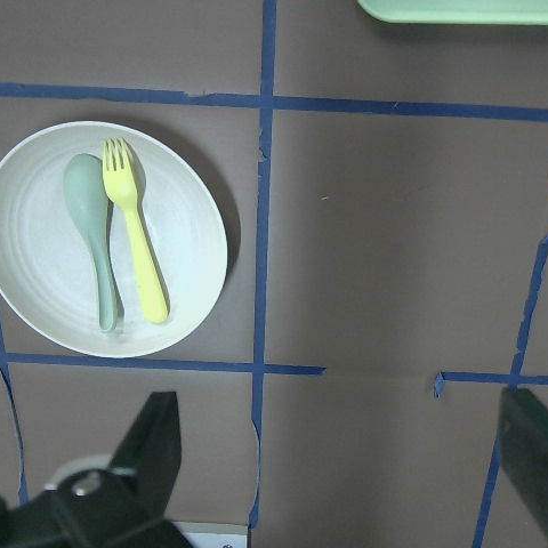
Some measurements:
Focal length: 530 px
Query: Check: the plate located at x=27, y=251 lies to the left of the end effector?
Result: yes
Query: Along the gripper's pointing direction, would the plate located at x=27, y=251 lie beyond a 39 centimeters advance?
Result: no
